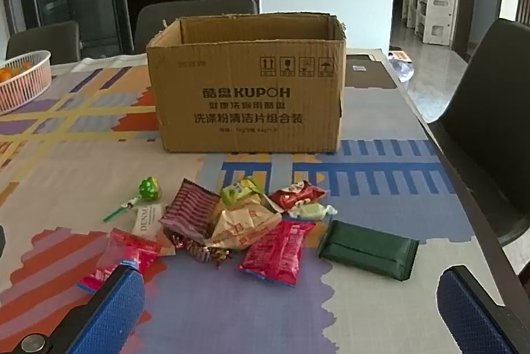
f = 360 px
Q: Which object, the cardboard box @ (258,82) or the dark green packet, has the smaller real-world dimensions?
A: The dark green packet
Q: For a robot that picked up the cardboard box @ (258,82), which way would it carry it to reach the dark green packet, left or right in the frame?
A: Right
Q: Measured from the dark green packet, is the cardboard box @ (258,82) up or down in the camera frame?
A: Up
